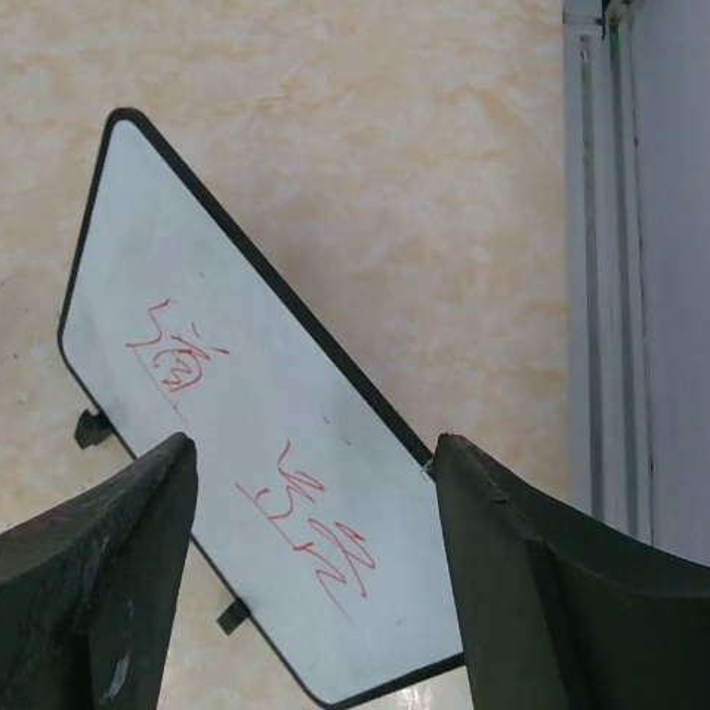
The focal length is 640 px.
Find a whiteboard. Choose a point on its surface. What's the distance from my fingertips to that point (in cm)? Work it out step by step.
Where the fingertips would meet: pixel (319, 447), depth ≈ 14.9 cm
Whiteboard: pixel (203, 355), depth ≈ 32.5 cm
Ahead = object depth - fingertip depth = 32.5 - 14.9 = 17.6 cm
Right of the fingertips ≈ -6.3 cm
Down from the fingertips ≈ -2.2 cm
Distance = sqrt(ahead^2 + right^2 + down^2) = sqrt(17.6^2 + (-6.3)^2 + (-2.2)^2) = 18.8 cm
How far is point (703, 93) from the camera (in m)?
0.447
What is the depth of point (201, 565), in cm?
43.0
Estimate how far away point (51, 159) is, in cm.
49.6
